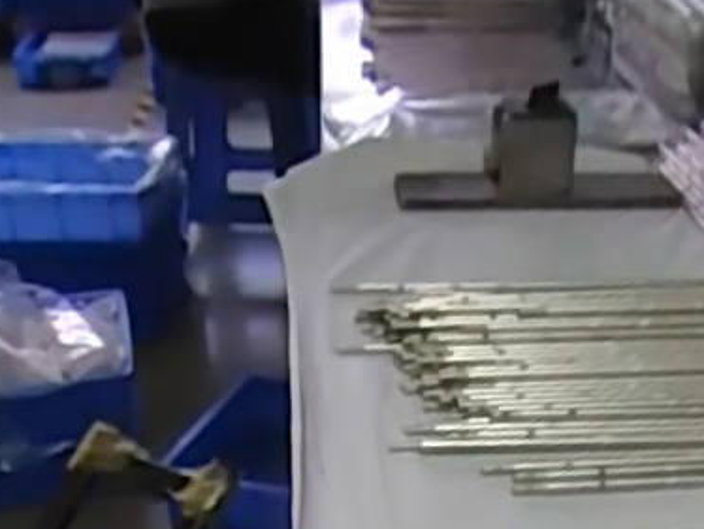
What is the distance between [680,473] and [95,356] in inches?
49.59

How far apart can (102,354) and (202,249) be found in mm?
750

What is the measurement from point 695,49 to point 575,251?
0.26 meters

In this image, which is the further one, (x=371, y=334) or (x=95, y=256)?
(x=95, y=256)

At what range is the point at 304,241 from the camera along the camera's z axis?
77.7 cm

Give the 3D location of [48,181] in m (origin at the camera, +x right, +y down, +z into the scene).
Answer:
(-0.491, -0.132, 1.992)

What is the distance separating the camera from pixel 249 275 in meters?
2.41

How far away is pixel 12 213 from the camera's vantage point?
2011 mm

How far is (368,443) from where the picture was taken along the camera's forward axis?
57.0cm

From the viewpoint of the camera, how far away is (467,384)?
61.2 cm

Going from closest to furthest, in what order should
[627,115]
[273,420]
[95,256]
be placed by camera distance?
[627,115] < [273,420] < [95,256]

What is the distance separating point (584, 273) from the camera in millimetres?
782

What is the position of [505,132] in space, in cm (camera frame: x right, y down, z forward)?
(11.1, -9.5, 85.2)

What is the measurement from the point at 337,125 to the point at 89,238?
114.0 cm

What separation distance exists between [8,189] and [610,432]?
5.181 ft

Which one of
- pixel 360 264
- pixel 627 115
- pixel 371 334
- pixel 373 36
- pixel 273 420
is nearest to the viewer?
pixel 371 334

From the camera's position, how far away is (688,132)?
2.951 feet

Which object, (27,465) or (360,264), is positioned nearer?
(360,264)

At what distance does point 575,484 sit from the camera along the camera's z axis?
1.776ft

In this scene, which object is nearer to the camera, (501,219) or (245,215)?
(501,219)

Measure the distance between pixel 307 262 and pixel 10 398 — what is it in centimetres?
100.0

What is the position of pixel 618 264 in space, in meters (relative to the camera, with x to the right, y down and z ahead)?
(0.180, 0.000, 0.783)

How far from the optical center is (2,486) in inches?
68.31
